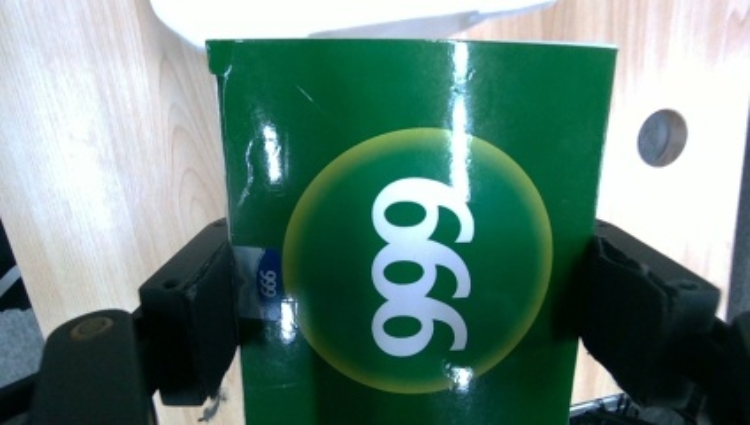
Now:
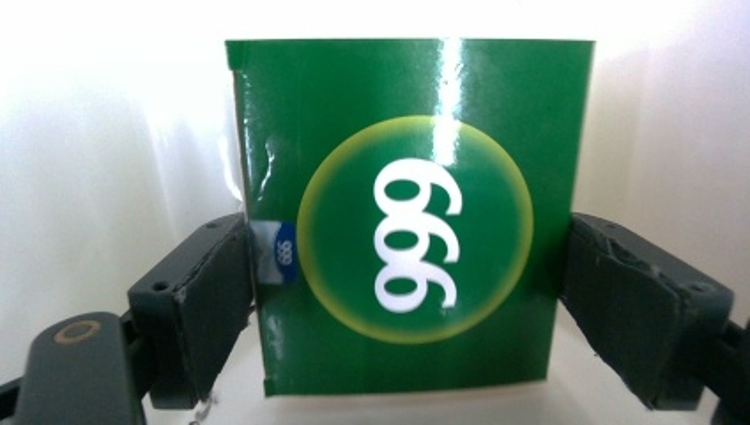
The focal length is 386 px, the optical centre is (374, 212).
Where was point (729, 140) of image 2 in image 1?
out of view
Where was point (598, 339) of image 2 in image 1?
on the gripper
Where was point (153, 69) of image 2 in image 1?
out of view
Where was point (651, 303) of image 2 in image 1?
on the gripper
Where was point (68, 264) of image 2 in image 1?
[171, 61]
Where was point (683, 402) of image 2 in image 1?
on the gripper
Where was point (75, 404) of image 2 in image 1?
on the gripper
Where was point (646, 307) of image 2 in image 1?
on the gripper
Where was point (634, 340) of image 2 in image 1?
on the gripper
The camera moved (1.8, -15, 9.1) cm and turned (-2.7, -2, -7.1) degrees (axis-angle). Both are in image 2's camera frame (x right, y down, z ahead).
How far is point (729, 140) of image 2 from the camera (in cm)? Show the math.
Same point in image 1: out of view, so can't triangulate
Depth ~ 17.6 cm
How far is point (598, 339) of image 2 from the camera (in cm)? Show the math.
Same point in image 1: it moves with the camera, so can't triangulate
Depth ~ 8.2 cm
